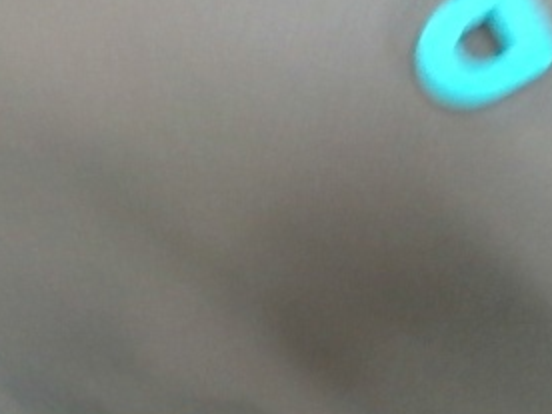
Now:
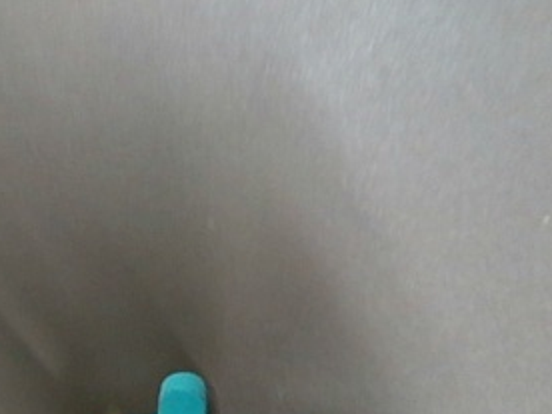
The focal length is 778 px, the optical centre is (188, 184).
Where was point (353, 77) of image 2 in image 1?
out of view
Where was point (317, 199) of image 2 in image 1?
out of view
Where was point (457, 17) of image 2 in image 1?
out of view
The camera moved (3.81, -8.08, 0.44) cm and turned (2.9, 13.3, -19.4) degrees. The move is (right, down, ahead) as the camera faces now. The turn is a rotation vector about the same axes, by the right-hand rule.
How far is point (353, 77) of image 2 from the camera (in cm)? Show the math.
Match in image 1: out of view, so can't triangulate
Depth by eye ≈ 15.5 cm
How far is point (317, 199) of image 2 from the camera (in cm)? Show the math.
Match in image 1: out of view, so can't triangulate
Depth by eye ≈ 15.8 cm
